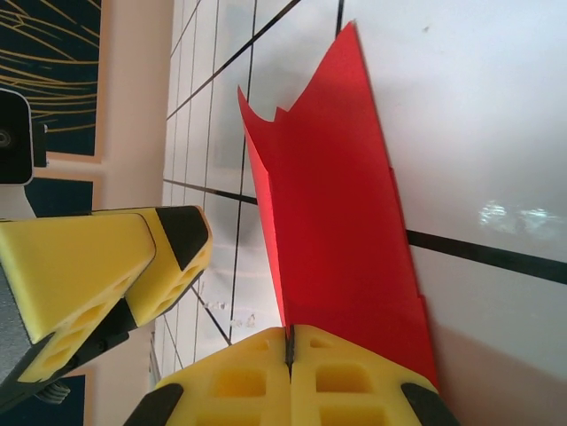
In the real scene, the surface at (361, 323) and the surface at (100, 99) are separated by 0.614 m, point to point.
Of the surface at (115, 226) and the surface at (444, 344), the camera is closer to the surface at (444, 344).
A string stretched from the surface at (444, 344) to the surface at (229, 379) would measure 0.054 m.
Taking depth into account, the surface at (115, 226) and the surface at (213, 115) are 0.213 m apart.
The surface at (100, 99) appears at a camera distance of 0.576 m.
In this image, the surface at (184, 21) is behind the surface at (213, 115) by roughly 0.162 m.
